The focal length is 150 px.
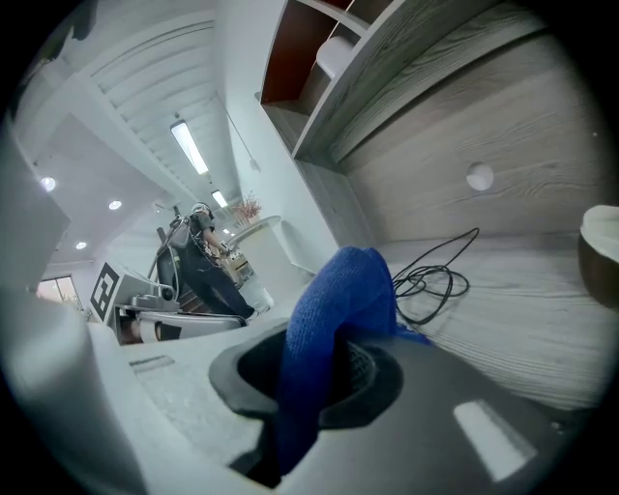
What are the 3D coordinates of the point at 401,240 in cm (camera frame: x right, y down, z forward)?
(25.3, -1.8, 36.6)

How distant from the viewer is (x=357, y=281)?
0.089 meters

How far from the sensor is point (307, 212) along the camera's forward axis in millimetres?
919

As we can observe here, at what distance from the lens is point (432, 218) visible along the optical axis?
26.5 centimetres

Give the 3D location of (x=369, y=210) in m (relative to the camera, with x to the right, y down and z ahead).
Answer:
(0.176, -0.108, 0.408)

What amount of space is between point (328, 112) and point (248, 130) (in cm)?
119.7

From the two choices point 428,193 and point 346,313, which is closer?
point 346,313

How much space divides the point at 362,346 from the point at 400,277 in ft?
0.731

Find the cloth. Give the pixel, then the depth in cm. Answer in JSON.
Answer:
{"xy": [336, 314], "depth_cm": 7.6}

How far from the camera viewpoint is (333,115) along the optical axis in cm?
22.7

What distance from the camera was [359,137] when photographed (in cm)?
28.9

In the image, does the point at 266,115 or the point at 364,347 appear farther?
the point at 266,115

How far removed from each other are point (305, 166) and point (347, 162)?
12.5 centimetres

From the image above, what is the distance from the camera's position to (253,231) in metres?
0.962

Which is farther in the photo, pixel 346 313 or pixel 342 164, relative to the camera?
pixel 342 164

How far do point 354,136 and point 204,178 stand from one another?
3.624m

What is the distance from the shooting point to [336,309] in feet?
0.253

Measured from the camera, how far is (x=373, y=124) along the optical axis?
0.241 meters
